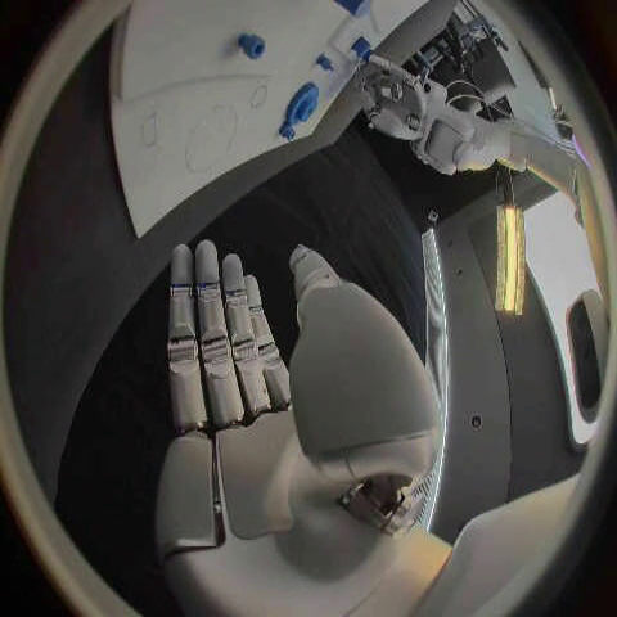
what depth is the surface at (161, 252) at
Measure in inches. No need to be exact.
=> It's about 7 inches away.
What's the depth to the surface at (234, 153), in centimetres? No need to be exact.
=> 17 centimetres or so.
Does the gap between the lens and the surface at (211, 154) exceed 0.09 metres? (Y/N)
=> Y
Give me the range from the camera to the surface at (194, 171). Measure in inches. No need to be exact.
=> 5 inches from the camera.
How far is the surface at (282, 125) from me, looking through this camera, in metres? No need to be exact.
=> About 0.21 metres.
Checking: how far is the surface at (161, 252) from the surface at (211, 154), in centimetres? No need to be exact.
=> It comes to 12 centimetres.
